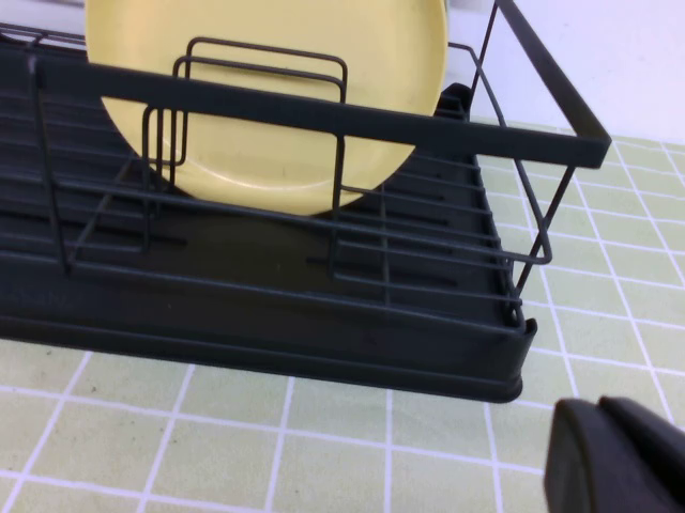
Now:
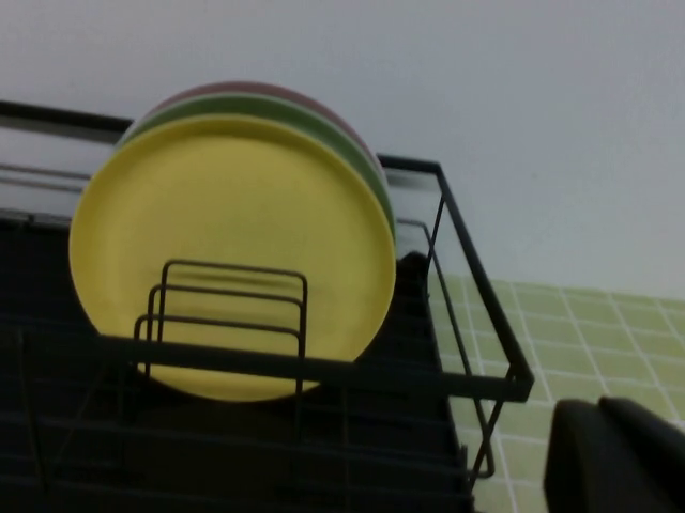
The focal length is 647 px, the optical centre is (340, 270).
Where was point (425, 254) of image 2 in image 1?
[469, 82]
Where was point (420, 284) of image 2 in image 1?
[461, 114]
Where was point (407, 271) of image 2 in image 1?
[447, 102]
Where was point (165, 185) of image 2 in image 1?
out of view
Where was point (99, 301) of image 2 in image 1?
hidden
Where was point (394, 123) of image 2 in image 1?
out of view
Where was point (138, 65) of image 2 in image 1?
out of view
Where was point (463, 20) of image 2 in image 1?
out of view
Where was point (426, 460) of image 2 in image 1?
[469, 269]
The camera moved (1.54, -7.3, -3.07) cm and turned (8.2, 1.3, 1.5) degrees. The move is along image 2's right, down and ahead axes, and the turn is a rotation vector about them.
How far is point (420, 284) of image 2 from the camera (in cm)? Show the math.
Match in image 1: (461, 114)
Lens distortion: small
With the camera's turn undone = (461, 114) rotated by (-8.2, -1.3, -1.5) degrees = (440, 207)
Parallax in y = 207 - 284 = -77 px
Pixels from centre = 207 - 270 = -63 px
Depth = (focal length * move down - pixels from centre * move ahead) / parallax = (647 * (-7.3) - (-63) * (-3.07)) / (-77) = (-4723.1 - 193.41) / (-77) = -4916.51 / (-77) = 63.9 cm
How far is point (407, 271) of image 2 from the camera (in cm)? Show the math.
Match in image 1: (447, 102)
Lens distortion: small
With the camera's turn undone = (447, 102) rotated by (-8.2, -1.3, -1.5) degrees = (426, 196)
Parallax in y = 196 - 271 = -75 px
Pixels from centre = 196 - 270 = -74 px
Depth = (focal length * move down - pixels from centre * move ahead) / parallax = (647 * (-7.3) - (-74) * (-3.07)) / (-75) = (-4723.1 - 227.18) / (-75) = -4950.28 / (-75) = 66.0 cm
